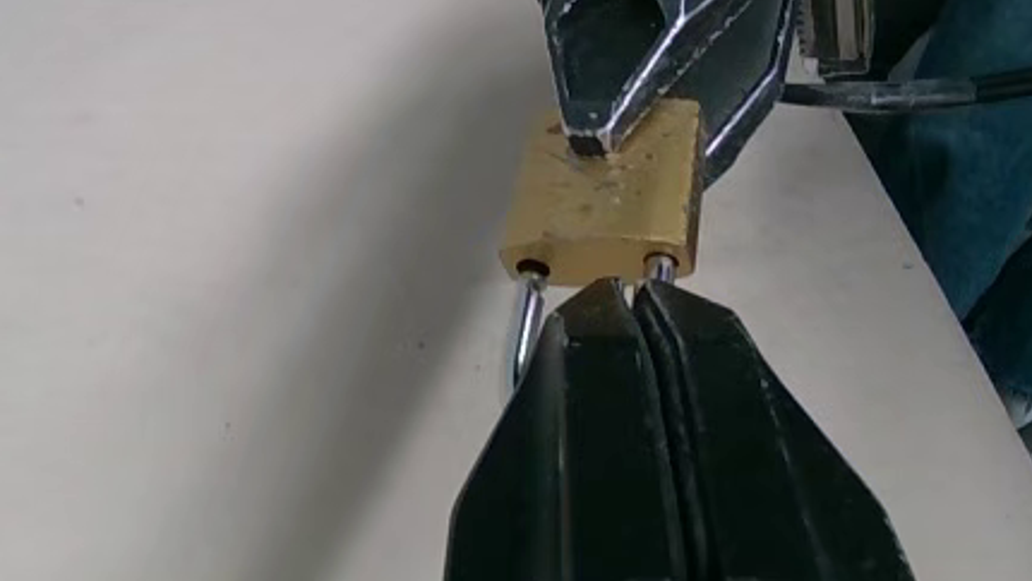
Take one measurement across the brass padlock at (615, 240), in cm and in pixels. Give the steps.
Physical size ≈ 2.3 cm
Edge pixels: (502, 245), (696, 238)
Size in pixels = √((696 − 502)² + (245 − 238)²) = 194 px
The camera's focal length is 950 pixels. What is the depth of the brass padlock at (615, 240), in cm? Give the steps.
Distance = focal length × physical size ÷ size in pixels = 950 × 2.3 ÷ 194 = 11.3 cm
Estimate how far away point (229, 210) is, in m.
0.32
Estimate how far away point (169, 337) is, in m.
0.29
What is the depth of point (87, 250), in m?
0.30
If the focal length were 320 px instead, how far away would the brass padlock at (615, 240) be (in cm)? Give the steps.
Distance = focal length × physical size ÷ size in pixels = 320 × 2.3 ÷ 194 = 3.8 cm
